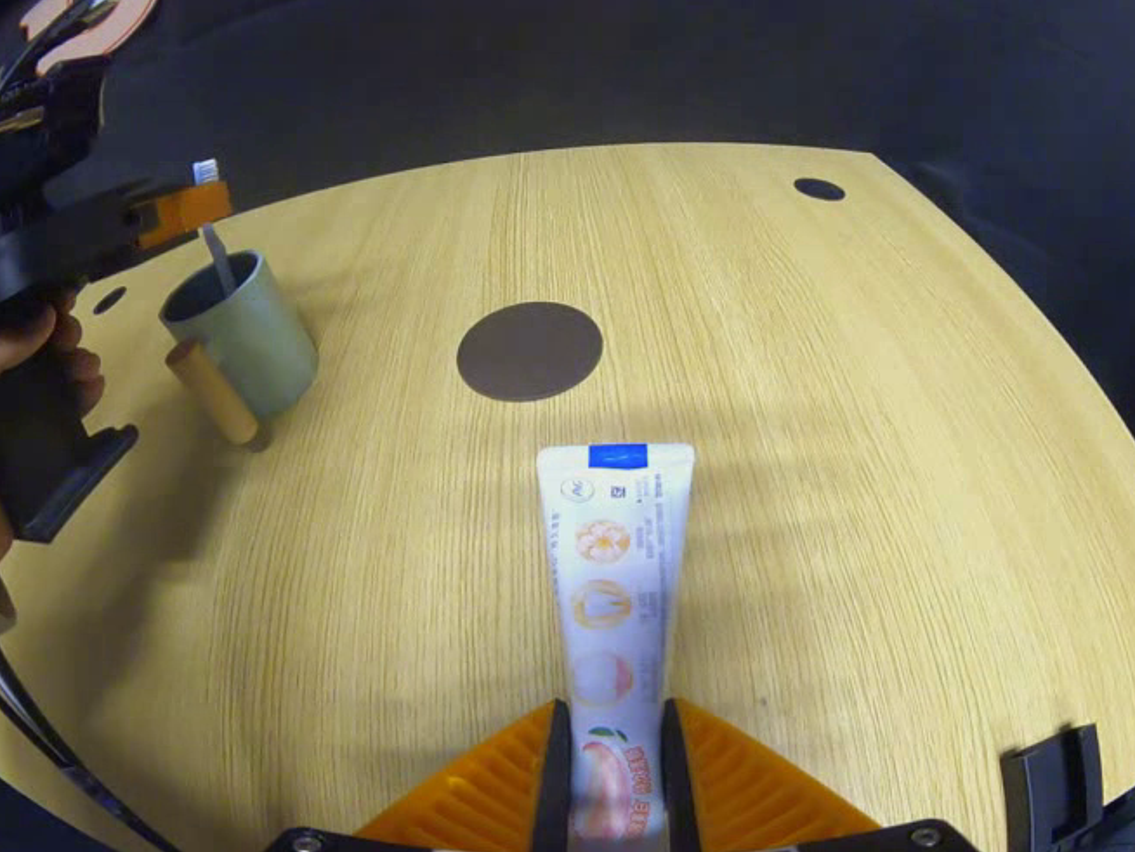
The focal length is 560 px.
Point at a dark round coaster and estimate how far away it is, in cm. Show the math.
Position in the image: (528, 351)
Edge pixels: (459, 351), (601, 351)
Size in the image = 601 - 459 = 142 px
True size: about 9.2 cm
Depth = focal length * true size / size in the image = 560 * 9.2 / 142 = 36.3 cm
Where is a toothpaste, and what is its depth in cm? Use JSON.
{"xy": [613, 594], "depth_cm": 12.2}
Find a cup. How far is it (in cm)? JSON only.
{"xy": [243, 325], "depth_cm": 26.9}
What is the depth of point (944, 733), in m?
0.193
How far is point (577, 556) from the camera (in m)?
0.124
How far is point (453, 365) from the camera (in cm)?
33.9
